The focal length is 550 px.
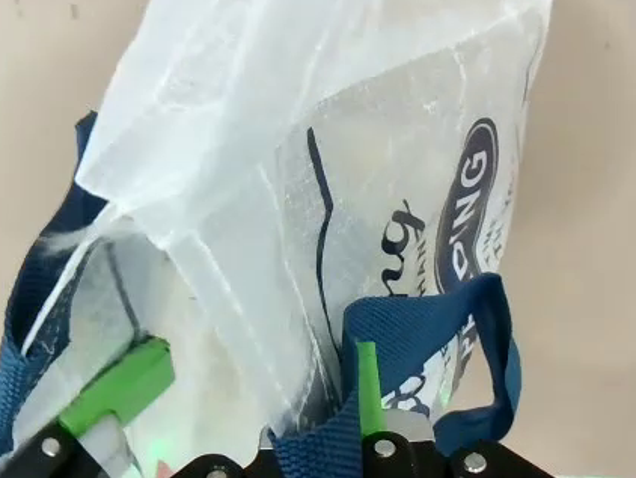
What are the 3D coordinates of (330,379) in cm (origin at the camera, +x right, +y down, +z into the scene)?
(0.3, 3.0, 11.7)

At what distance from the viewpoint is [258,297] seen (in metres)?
0.100

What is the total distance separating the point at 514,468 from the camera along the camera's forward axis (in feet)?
0.311

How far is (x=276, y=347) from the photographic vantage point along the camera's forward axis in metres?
0.104

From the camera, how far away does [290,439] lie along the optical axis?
0.095m

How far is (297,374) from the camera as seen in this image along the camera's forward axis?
0.108 metres

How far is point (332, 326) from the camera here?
4.73 inches

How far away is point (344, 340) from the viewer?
0.123 meters

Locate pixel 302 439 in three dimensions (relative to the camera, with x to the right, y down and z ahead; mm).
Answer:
(-3, 37, 96)

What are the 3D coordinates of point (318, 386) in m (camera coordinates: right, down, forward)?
(0.000, 0.031, 0.113)

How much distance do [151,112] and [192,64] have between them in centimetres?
1.2

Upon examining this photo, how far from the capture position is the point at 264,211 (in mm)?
102

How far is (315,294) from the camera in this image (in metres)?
0.115
